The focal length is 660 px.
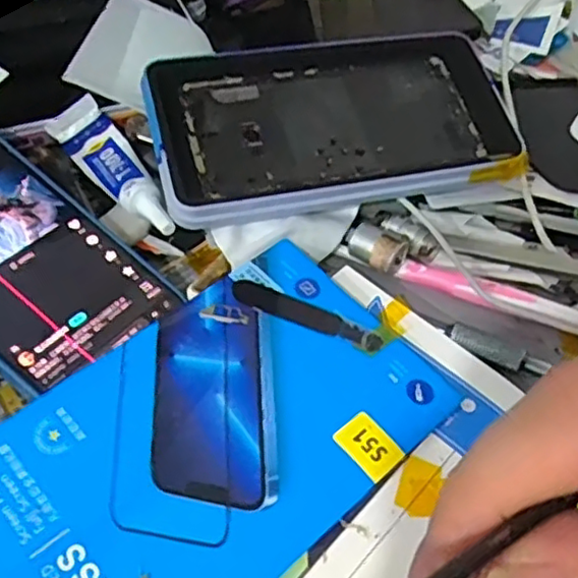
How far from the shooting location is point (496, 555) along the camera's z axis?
0.110 m

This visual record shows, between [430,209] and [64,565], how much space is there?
0.801 ft

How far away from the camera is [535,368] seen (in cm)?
30.0

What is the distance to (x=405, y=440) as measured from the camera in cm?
26.8

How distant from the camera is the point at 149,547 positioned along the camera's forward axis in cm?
23.4

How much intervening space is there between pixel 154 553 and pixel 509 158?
9.98 inches

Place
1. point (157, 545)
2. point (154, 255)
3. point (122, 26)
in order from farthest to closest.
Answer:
1. point (122, 26)
2. point (154, 255)
3. point (157, 545)

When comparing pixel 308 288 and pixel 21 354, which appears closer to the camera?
pixel 21 354

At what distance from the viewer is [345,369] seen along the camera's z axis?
284mm

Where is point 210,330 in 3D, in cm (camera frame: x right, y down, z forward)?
(-3.4, 1.8, 29.1)

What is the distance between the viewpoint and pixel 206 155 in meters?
0.336

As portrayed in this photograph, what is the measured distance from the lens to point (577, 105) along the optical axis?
396 mm

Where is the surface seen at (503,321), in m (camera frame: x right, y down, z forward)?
(0.106, 0.016, 0.325)

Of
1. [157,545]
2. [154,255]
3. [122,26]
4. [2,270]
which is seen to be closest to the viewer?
[157,545]

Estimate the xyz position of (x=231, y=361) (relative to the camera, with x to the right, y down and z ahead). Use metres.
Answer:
(-0.024, 0.031, 0.283)

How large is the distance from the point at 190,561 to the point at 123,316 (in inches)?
4.54

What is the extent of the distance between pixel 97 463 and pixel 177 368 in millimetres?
50

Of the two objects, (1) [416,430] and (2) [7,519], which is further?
(1) [416,430]

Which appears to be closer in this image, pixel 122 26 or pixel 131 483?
pixel 131 483

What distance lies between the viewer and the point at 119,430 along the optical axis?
261 millimetres

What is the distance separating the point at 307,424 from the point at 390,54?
0.228 meters

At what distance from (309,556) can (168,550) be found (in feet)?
0.168

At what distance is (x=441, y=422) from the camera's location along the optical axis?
278mm
